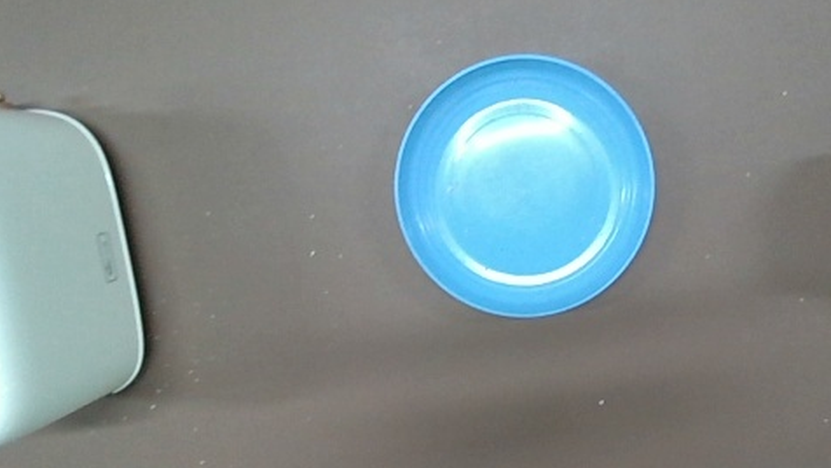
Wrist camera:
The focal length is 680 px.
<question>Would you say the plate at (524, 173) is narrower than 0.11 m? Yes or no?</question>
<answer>No.</answer>
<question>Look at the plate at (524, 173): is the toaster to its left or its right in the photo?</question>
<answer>Left.</answer>
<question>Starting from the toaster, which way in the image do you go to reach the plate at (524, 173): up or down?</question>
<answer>Up.</answer>
